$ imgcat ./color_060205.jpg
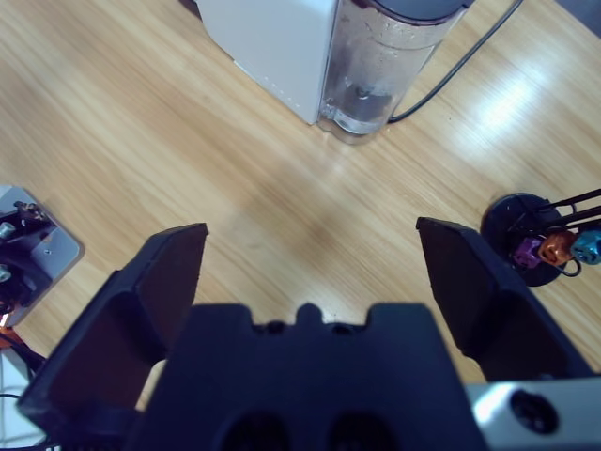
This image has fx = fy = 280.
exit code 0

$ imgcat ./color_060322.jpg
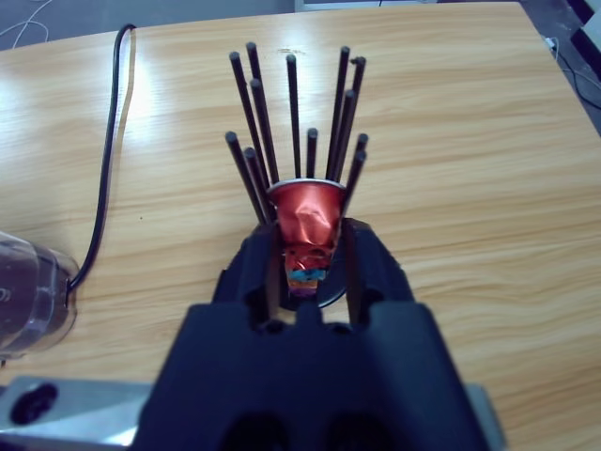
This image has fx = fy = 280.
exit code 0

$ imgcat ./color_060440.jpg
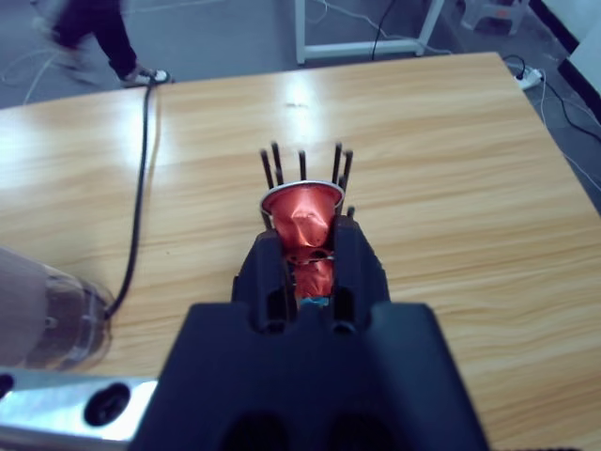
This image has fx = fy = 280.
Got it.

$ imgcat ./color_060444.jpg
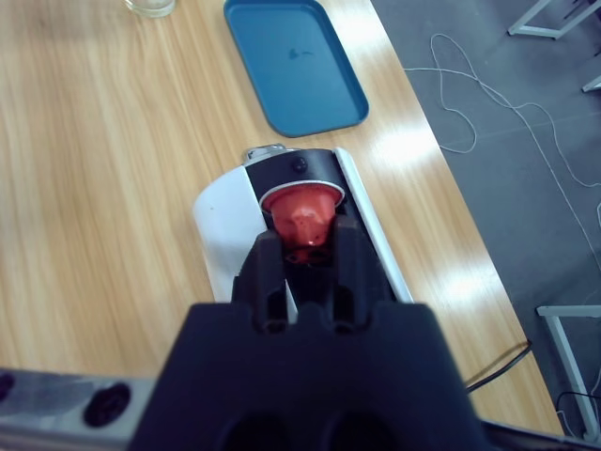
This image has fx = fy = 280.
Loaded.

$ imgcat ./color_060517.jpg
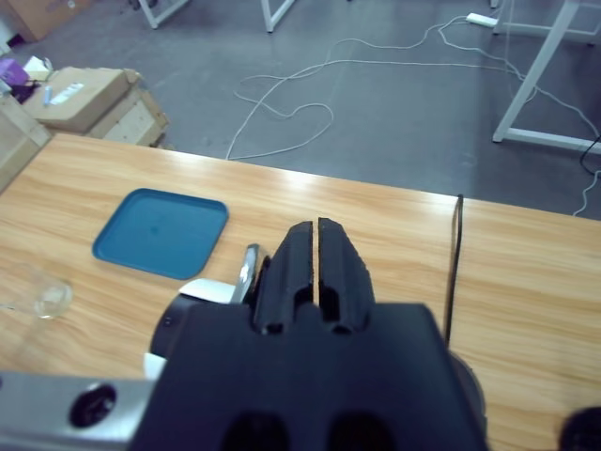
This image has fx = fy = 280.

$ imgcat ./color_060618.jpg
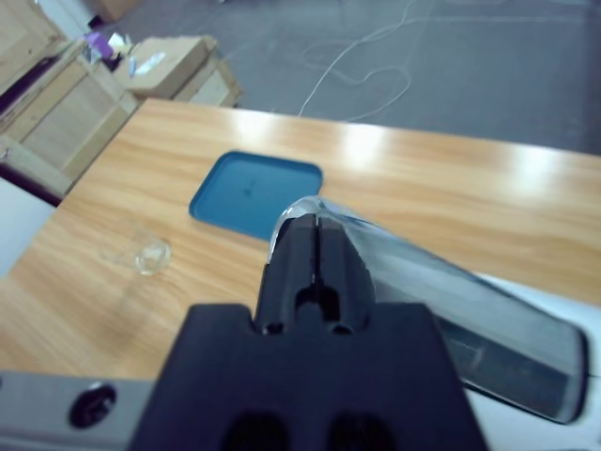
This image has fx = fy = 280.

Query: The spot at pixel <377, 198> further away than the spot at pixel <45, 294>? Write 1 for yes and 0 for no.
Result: 0
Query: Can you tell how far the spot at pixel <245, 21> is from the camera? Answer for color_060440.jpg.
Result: Approx. 173.2 cm
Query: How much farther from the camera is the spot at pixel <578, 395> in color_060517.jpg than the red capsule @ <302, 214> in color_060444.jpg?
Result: 22.3 cm
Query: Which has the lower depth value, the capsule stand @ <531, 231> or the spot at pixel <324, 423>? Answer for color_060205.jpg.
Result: The spot at pixel <324, 423>
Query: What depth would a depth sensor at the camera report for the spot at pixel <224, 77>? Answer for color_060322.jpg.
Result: Approx. 35.1 cm
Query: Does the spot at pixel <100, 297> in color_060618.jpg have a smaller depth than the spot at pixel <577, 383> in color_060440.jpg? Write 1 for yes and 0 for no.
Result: 0
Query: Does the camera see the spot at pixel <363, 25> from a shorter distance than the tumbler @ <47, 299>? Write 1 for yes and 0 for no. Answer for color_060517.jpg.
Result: 0
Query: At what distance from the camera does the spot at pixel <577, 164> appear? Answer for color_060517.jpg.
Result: Approx. 141.7 cm
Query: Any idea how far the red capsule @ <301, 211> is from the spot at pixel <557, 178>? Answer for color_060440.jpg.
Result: Approx. 44.3 cm
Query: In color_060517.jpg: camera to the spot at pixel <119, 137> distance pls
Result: Approx. 119.8 cm
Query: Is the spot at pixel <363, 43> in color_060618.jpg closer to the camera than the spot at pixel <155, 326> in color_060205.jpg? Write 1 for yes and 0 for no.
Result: 0
